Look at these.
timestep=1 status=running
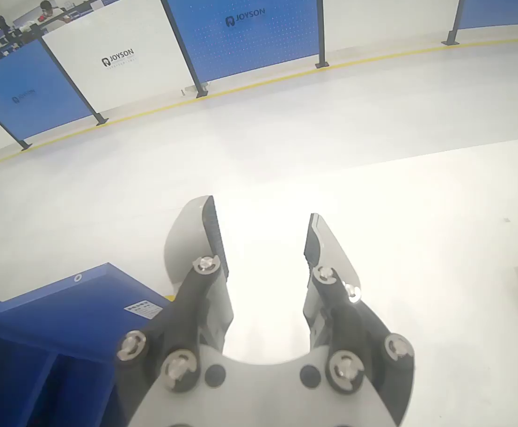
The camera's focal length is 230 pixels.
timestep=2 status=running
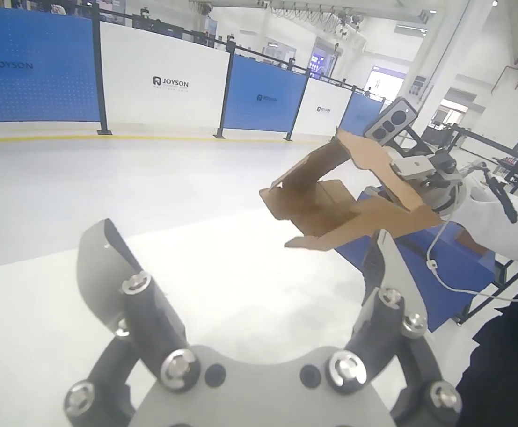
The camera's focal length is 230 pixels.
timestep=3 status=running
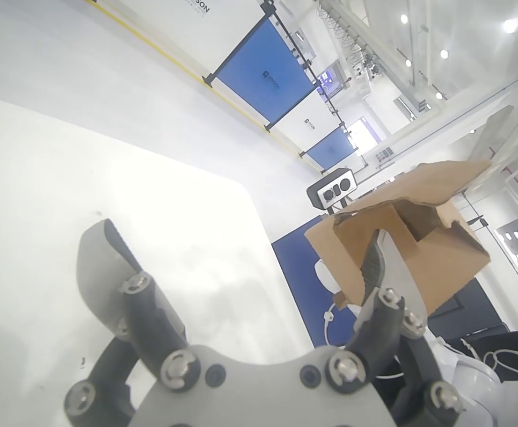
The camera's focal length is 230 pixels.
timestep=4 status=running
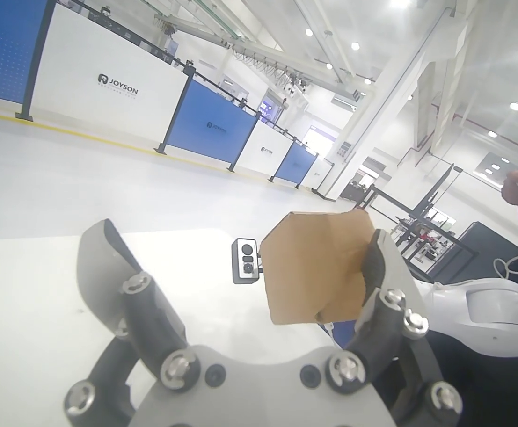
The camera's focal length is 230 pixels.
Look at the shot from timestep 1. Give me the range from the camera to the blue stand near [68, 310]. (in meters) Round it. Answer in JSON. {"answer_m": 0.4}
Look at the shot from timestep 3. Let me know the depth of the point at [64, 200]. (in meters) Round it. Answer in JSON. {"answer_m": 0.3}
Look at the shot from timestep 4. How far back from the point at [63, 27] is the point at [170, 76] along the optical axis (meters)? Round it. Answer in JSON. {"answer_m": 0.8}
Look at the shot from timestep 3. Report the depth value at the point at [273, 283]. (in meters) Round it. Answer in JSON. {"answer_m": 0.6}
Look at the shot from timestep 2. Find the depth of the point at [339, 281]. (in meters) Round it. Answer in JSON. {"answer_m": 0.6}
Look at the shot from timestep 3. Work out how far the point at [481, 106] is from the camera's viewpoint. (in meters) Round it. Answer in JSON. {"answer_m": 4.1}
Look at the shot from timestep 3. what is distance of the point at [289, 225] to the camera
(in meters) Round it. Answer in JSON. {"answer_m": 2.8}
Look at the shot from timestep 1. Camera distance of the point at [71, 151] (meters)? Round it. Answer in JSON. {"answer_m": 2.8}
